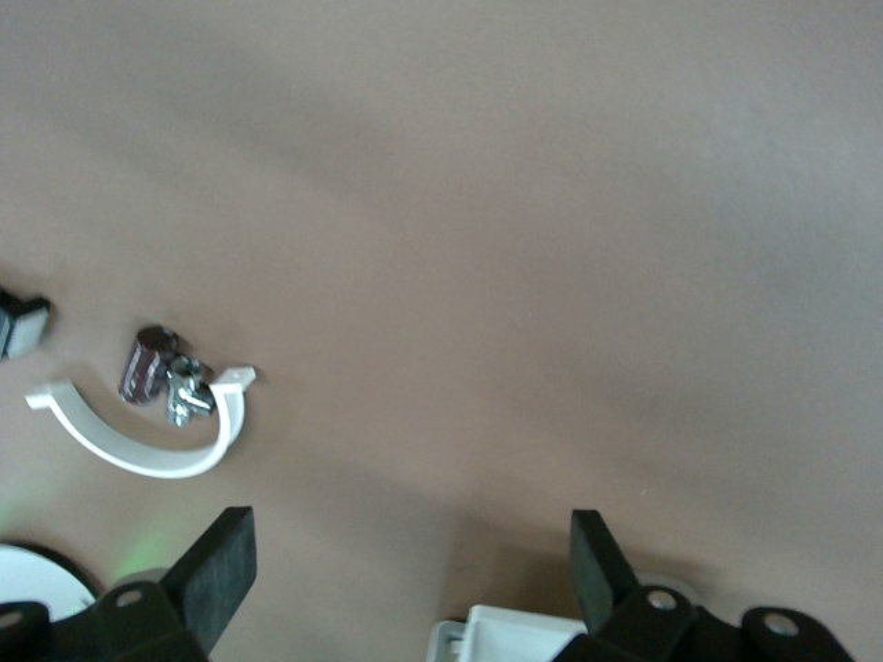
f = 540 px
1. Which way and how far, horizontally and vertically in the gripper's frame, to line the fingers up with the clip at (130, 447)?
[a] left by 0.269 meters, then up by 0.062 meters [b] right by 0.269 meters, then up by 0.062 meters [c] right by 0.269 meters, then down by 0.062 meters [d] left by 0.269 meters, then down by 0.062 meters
d
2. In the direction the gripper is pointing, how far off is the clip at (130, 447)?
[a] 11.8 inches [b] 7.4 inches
a
